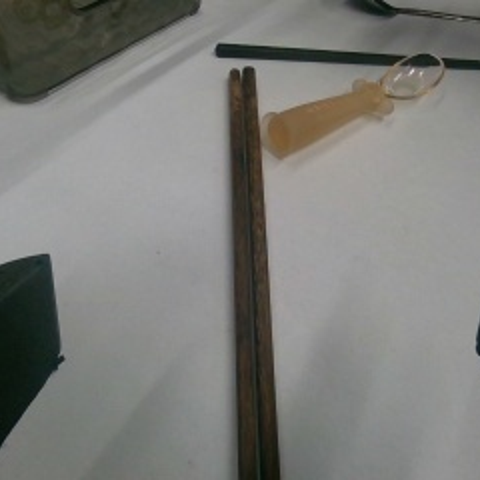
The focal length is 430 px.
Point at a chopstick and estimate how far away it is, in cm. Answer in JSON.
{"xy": [253, 311], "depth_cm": 14.7}
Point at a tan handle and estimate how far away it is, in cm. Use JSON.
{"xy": [303, 125], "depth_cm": 19.6}
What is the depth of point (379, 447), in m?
0.125
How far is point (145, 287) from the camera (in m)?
0.149
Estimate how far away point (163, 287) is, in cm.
15.0
